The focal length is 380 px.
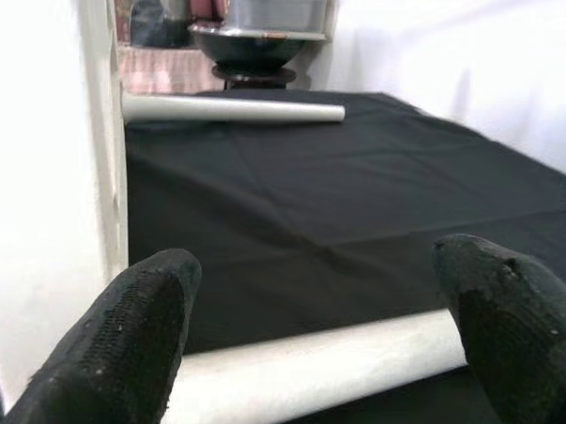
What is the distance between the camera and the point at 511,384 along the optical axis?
0.067 m

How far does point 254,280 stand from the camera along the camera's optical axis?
0.944 ft

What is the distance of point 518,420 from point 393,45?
85.9 cm

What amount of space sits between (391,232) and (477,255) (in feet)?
0.958

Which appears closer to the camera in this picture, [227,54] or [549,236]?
[549,236]

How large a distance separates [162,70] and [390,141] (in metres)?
0.942

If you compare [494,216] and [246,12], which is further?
[246,12]

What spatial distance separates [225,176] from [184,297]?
361mm

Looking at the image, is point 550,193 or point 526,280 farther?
point 550,193

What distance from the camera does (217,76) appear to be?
1065mm

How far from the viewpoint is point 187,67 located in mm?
1274

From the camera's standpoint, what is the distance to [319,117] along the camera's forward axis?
650 mm

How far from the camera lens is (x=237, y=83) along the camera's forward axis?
3.473 ft

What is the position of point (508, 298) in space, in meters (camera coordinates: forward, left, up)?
(0.068, -0.041, -0.016)

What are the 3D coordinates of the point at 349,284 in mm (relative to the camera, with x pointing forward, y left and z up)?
(293, -51, -56)

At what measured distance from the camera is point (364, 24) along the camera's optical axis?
0.866 metres

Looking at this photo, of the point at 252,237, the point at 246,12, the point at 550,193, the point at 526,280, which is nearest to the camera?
the point at 526,280

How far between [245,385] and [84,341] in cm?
14.4

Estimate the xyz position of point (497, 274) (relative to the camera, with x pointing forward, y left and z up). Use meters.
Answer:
(0.072, -0.041, -0.012)

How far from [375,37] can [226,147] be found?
0.526 m

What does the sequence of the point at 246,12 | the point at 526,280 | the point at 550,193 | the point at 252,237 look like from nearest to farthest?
the point at 526,280, the point at 252,237, the point at 550,193, the point at 246,12

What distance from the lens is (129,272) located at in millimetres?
78

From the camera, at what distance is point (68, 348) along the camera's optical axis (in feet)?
0.199
